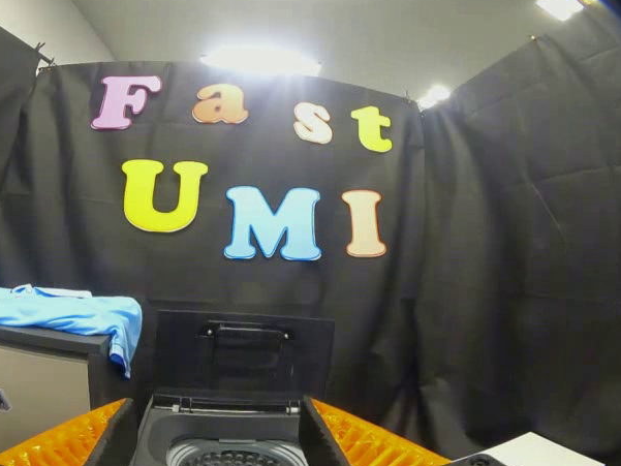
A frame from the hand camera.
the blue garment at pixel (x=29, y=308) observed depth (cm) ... 33
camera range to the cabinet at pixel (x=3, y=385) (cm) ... 26
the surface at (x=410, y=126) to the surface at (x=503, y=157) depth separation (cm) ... 39
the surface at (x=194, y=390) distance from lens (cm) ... 59
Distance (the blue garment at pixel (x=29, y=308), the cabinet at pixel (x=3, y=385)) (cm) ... 14
